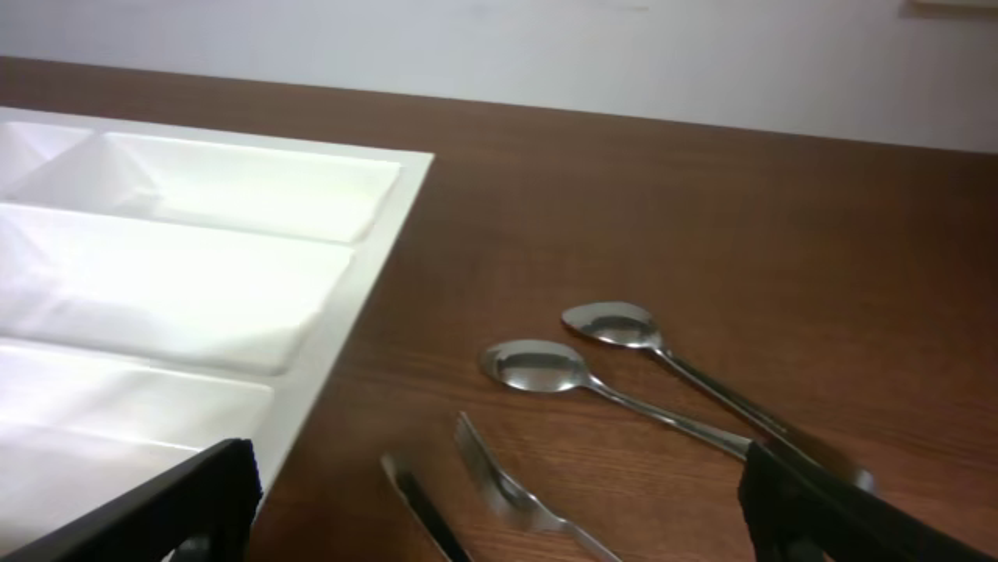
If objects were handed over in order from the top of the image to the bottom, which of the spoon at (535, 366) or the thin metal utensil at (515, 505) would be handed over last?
the thin metal utensil

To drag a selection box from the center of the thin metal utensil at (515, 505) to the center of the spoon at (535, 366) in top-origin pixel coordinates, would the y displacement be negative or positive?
negative

